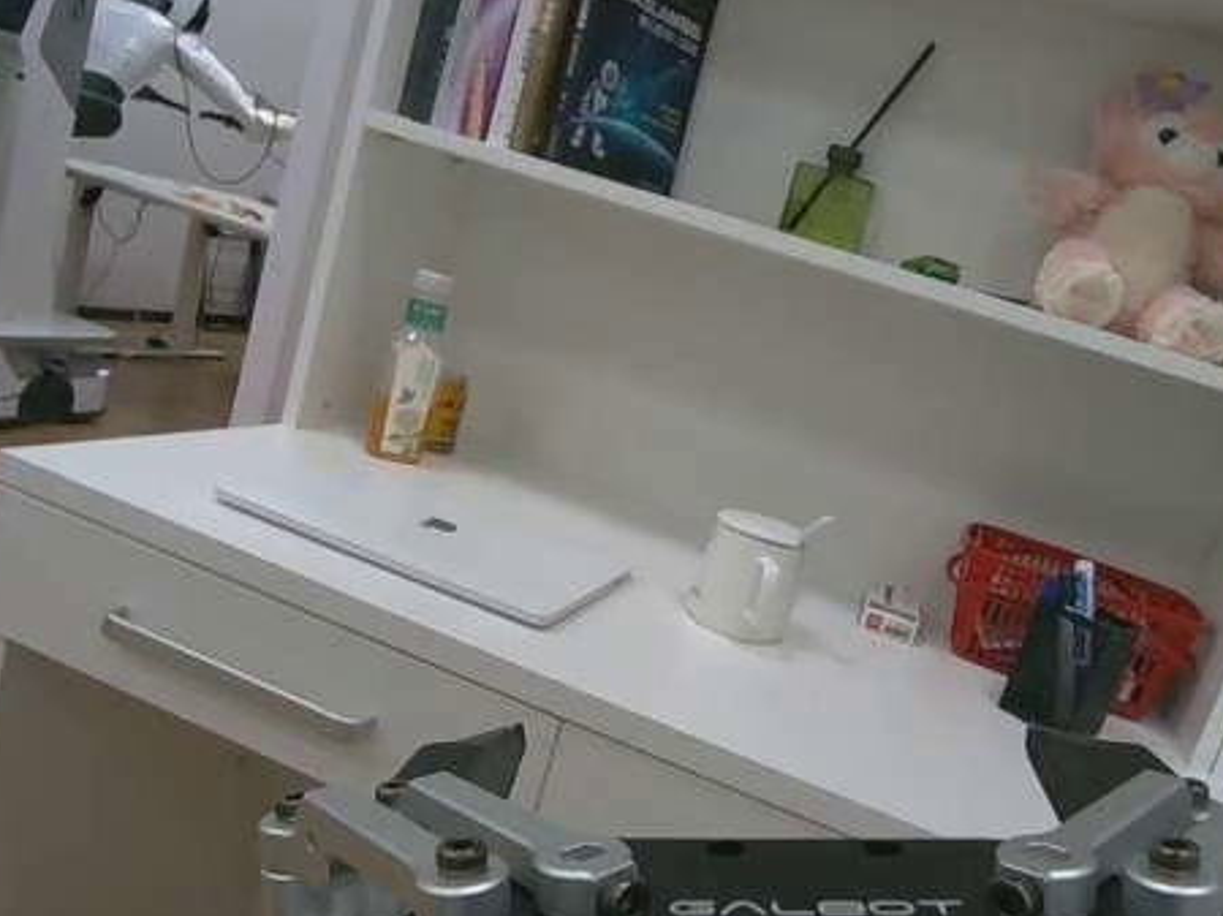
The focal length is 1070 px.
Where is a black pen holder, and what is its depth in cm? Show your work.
Position in the image: (1069, 659)
Edge pixels: (1022, 650), (1118, 687)
Size in the image = sqrt((1118 - 1022)^2 + (687 - 650)^2) = 103 px
Real size: about 8.7 cm
Distance from the camera = focal length * real size / size in the image = 1070 * 8.7 / 103 = 90.4 cm
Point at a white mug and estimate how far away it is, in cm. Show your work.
Position in the image: (746, 577)
Edge pixels: (726, 637), (772, 521)
Size in the image = sqrt((772 - 726)^2 + (637 - 521)^2) = 125 px
Real size: about 10.6 cm
Distance from the camera = focal length * real size / size in the image = 1070 * 10.6 / 125 = 90.7 cm
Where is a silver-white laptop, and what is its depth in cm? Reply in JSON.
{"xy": [430, 544], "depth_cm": 86.3}
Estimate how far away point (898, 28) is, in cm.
114.0
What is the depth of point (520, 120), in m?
1.057
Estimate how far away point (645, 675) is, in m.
0.770
